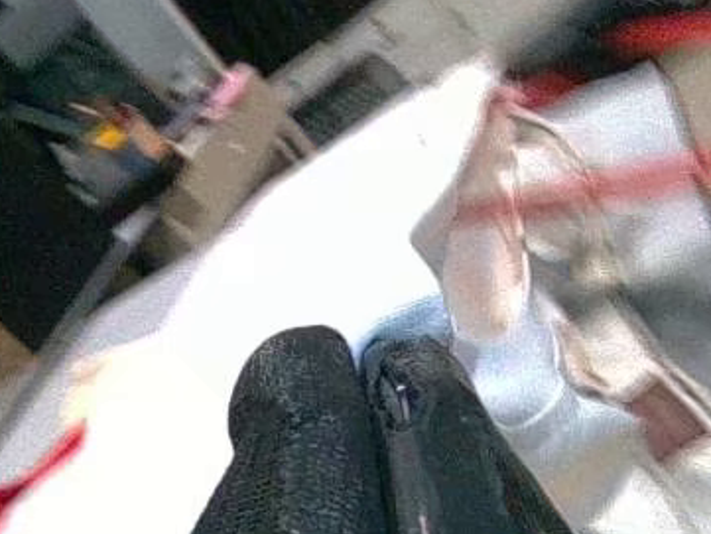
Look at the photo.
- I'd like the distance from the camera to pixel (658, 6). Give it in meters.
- The camera is 0.266 m from pixel (658, 6).
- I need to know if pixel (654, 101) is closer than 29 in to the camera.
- yes
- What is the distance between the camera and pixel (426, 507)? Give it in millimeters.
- It's 63 mm away.
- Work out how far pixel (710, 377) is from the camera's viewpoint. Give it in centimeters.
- It's 29.8 cm away.
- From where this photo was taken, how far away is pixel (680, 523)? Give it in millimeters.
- Around 247 mm.
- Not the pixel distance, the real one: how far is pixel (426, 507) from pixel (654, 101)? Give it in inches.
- Roughly 18.5 in in a straight line.
